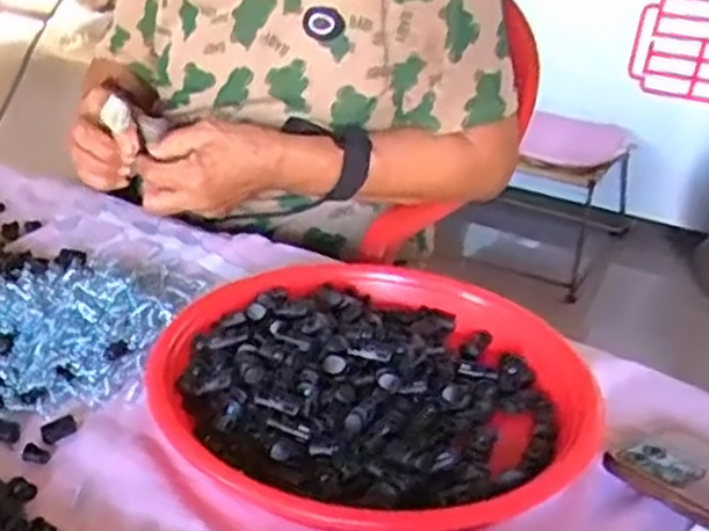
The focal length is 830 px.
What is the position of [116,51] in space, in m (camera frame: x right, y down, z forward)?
(-0.268, -0.242, 0.918)

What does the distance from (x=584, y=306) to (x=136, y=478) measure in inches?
59.89

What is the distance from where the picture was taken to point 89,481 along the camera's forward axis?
0.420 meters

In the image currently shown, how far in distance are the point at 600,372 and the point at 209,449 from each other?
9.94 inches

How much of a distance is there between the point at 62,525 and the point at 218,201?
0.353 meters

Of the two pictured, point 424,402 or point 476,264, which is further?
point 476,264

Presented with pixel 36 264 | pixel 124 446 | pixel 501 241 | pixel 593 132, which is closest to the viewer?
pixel 124 446

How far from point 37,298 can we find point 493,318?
0.305 m

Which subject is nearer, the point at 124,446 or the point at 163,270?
the point at 124,446

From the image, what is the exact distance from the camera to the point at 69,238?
2.197 ft

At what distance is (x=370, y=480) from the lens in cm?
43.4

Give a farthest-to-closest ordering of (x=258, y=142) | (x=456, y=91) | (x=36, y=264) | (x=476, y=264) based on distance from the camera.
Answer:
(x=476, y=264)
(x=456, y=91)
(x=258, y=142)
(x=36, y=264)

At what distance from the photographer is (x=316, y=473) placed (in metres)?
0.433

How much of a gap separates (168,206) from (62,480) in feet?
1.032

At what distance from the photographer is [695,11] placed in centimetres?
177.9

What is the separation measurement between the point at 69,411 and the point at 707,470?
353 mm

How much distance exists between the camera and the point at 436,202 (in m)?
0.779

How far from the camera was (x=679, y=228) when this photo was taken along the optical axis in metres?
2.009

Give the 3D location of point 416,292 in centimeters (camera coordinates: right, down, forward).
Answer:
(4.3, 2.0, 60.0)

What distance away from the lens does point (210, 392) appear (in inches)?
18.42

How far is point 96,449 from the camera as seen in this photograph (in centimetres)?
44.3

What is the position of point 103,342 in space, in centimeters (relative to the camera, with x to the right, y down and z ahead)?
(-16.1, 5.0, 51.7)

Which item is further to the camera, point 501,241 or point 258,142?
point 501,241
